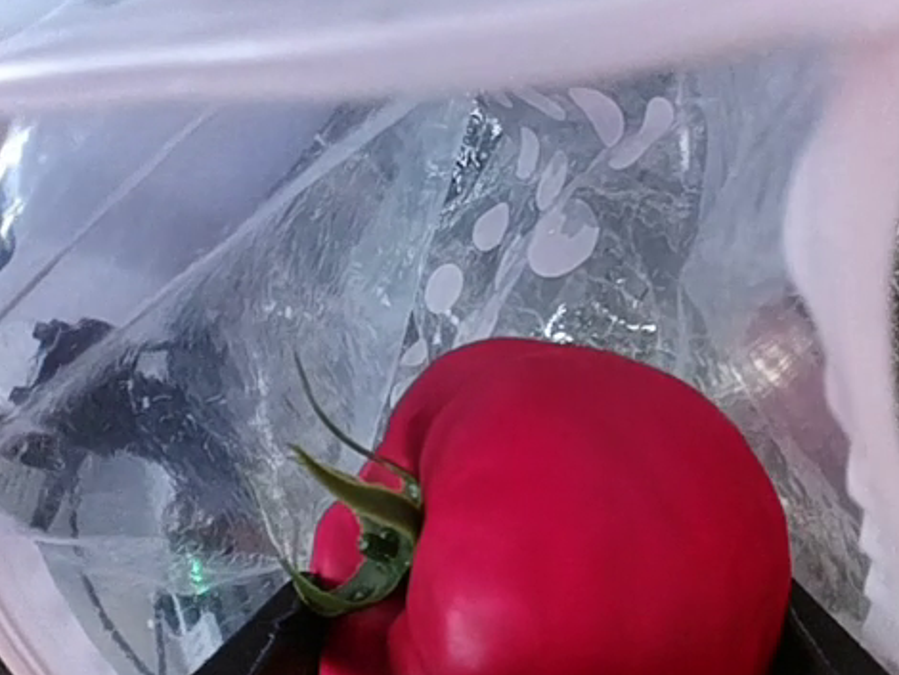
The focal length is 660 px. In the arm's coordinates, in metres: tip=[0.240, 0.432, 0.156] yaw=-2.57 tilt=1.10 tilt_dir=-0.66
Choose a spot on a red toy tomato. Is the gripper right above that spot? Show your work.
Red toy tomato: at (559, 555)
Going straight down, the gripper lands at: (542, 613)
Gap right in the picture: about 0.023 m
Gap up in the picture: about 0.004 m
Picture right, in the arm's axes = (cos(yaw), sin(yaw)) = (cos(-2.57), sin(-2.57)) = (-0.841, -0.541)
Picture up, in the arm's axes = (-sin(yaw), cos(yaw)) = (0.541, -0.841)
Move = gap right * picture right + gap up * picture up = 0.023 * (-0.841, -0.541) + 0.004 * (0.541, -0.841) = (-0.017, -0.016) m
Target = tip + move = (0.240, 0.432) + (-0.017, -0.016) = (0.223, 0.416) m
Distance to move = sqrt((-0.017)^2 + (-0.016)^2) = 0.023 m
Lined up (within 0.02 m)? 0.023 >= 0.02, so no
